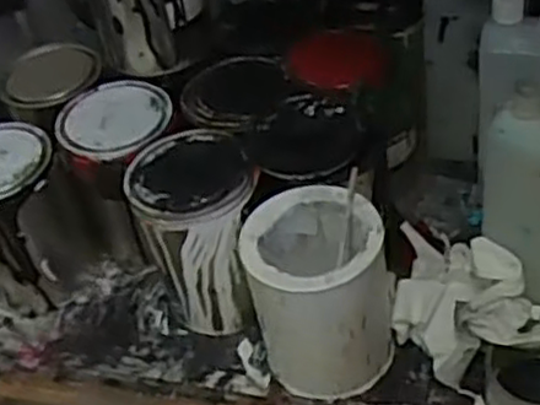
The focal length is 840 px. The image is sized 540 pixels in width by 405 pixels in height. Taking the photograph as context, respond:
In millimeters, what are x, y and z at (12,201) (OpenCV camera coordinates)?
(-214, -1, 726)

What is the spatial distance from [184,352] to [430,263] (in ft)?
0.774

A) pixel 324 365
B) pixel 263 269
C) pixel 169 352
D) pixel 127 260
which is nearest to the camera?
pixel 263 269

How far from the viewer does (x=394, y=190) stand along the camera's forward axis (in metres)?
0.823

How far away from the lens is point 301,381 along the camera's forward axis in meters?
0.704

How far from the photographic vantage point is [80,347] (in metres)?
0.779

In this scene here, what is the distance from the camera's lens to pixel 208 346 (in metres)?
0.757

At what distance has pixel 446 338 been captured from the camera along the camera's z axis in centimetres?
70.4

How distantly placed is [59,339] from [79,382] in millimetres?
57

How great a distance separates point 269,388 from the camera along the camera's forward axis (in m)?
0.716

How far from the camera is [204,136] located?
0.723m

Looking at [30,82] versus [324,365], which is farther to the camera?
[30,82]

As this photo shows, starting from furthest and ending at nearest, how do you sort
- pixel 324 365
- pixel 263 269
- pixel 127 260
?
pixel 127 260
pixel 324 365
pixel 263 269

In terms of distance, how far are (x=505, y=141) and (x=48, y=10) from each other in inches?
31.51

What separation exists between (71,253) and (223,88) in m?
0.214

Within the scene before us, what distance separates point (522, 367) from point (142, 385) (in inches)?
12.68

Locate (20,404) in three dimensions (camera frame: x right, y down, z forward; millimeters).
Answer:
(-212, 172, 749)

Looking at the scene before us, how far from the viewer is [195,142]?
71.8cm

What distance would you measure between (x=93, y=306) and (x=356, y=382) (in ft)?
0.889

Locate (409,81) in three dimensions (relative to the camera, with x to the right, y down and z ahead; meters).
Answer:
(0.139, -0.120, 0.826)

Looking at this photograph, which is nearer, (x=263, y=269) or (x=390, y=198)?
(x=263, y=269)

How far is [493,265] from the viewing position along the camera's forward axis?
68.7 cm

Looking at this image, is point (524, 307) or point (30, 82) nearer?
point (524, 307)
